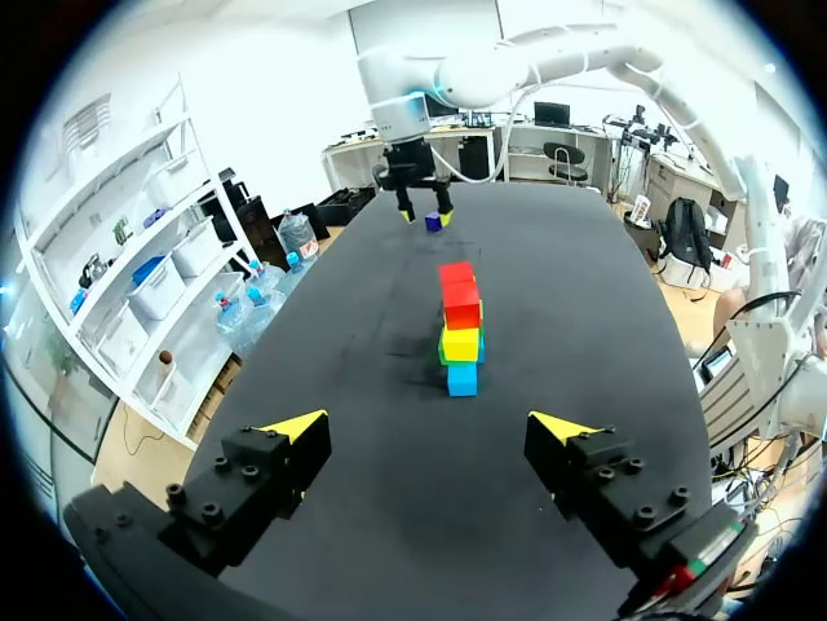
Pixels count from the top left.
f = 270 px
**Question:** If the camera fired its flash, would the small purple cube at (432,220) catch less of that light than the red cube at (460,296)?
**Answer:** yes

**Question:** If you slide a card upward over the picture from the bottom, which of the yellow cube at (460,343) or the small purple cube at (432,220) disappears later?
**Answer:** the small purple cube

